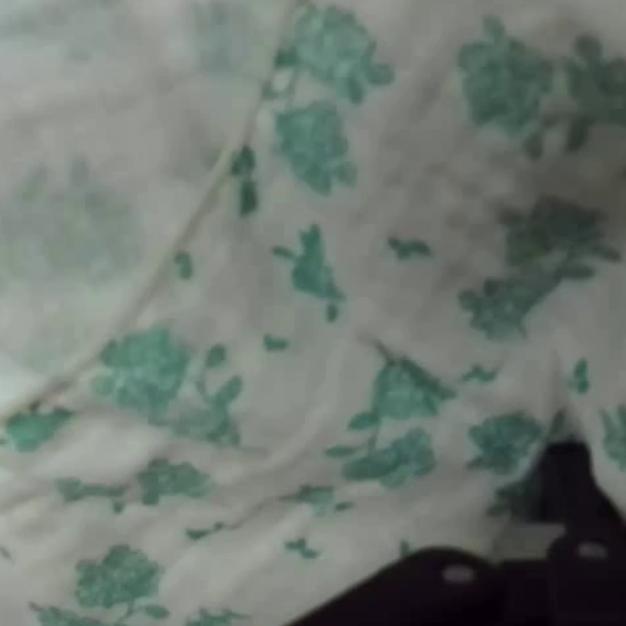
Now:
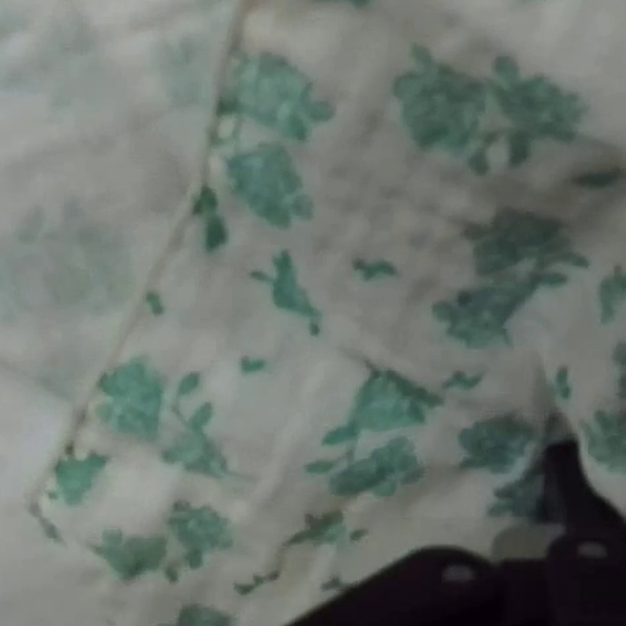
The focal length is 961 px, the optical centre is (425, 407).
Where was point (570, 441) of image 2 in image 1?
moved
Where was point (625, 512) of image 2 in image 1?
on the gripper
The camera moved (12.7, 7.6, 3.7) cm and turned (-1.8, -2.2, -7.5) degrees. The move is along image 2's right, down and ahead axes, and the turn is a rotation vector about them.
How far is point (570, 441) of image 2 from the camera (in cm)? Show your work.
Same point in image 1: it moved, so can't triangulate
Depth ≈ 16.2 cm
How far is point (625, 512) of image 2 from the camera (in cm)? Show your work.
Same point in image 1: it moves with the camera, so can't triangulate
Depth ≈ 14.2 cm
